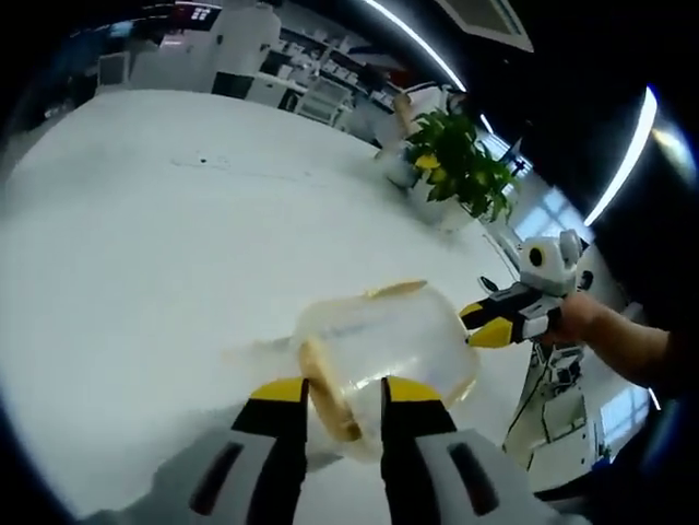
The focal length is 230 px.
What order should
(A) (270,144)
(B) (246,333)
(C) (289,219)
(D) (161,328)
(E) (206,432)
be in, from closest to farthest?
(E) (206,432)
(D) (161,328)
(B) (246,333)
(C) (289,219)
(A) (270,144)

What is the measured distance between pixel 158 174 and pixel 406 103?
1.308 meters

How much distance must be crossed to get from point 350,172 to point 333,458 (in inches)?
23.45

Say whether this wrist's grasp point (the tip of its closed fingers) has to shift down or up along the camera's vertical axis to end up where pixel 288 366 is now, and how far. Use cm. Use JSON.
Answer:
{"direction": "down", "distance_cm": 3.0}

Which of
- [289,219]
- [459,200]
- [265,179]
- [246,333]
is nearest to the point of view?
[246,333]

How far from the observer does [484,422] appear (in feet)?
0.795

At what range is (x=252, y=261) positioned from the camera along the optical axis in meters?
0.225

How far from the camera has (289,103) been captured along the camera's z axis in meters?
2.143

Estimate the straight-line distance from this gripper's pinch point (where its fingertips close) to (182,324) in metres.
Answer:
0.129

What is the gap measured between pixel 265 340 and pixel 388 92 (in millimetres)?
5776

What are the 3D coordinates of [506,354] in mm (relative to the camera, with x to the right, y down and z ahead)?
(369, 195, 414)

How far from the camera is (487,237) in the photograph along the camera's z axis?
1290 millimetres

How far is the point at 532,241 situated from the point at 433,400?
25.2cm

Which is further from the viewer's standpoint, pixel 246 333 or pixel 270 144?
pixel 270 144

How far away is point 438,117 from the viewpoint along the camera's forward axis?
493 mm

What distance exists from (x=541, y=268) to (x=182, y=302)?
1.221 feet

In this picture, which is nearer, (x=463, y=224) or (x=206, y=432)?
(x=206, y=432)

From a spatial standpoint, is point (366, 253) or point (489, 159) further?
point (489, 159)

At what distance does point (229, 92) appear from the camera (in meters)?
1.499

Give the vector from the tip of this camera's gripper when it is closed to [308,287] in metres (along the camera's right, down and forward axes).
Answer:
(-0.038, -0.033, 0.121)

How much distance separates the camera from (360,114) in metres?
2.128

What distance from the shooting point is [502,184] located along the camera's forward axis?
1.550ft

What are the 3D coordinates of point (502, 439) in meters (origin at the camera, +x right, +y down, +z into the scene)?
(0.258, 0.278, 0.235)

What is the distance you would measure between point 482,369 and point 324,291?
0.306 meters

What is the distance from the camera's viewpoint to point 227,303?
18.1 cm

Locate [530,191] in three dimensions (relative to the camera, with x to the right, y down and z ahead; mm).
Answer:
(4347, -1853, 3932)

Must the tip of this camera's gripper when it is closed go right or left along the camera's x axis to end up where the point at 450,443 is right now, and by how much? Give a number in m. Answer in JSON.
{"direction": "right", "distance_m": 0.032}
